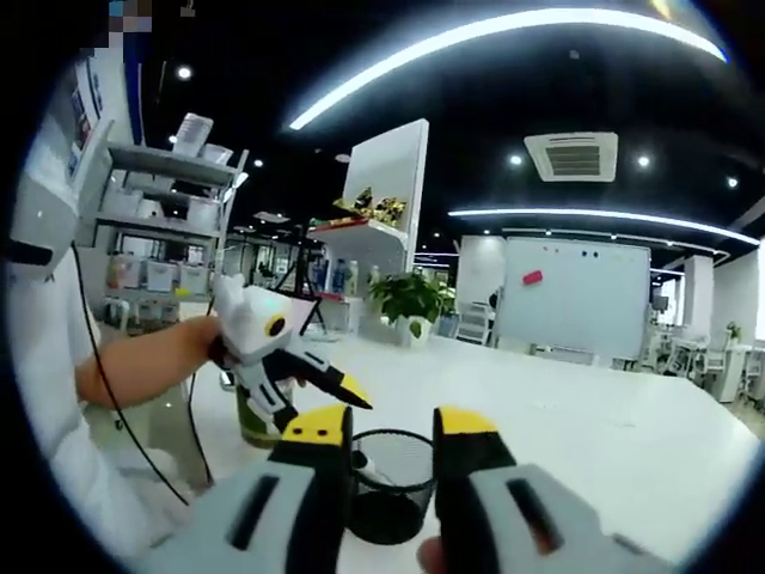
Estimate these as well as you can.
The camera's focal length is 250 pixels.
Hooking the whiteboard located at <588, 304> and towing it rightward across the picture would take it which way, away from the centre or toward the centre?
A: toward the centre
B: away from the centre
B
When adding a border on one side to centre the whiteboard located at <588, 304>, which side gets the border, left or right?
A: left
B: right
B
